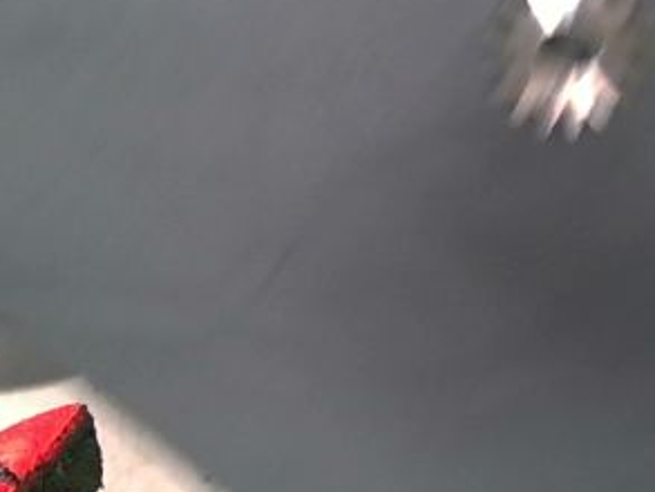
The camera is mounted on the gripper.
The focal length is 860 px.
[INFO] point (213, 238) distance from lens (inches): 11
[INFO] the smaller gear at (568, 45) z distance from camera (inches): 9
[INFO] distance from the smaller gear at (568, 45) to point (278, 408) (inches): 6
